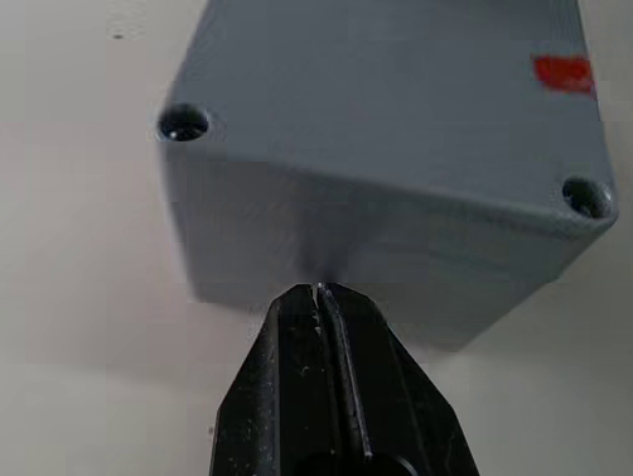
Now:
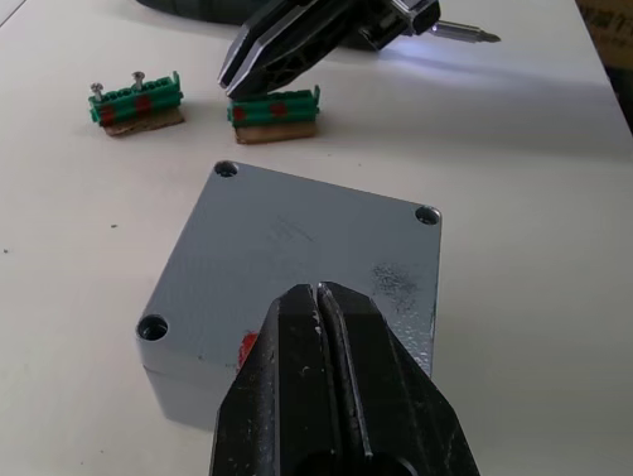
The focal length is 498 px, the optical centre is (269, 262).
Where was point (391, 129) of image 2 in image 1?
out of view
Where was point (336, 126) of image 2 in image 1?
out of view
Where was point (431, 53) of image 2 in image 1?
out of view
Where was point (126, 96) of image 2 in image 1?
out of view
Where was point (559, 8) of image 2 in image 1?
out of view
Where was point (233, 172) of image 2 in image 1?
out of view
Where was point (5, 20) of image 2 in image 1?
out of view
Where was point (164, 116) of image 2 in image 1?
out of view
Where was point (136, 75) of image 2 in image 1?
out of view
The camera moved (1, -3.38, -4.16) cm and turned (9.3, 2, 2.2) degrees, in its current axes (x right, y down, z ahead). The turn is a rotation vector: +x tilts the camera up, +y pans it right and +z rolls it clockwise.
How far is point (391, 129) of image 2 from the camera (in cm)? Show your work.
Match in image 1: out of view, so can't triangulate
Estimated depth ≈ 27.3 cm
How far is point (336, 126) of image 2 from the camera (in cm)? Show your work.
Match in image 1: out of view, so can't triangulate
Estimated depth ≈ 27.1 cm
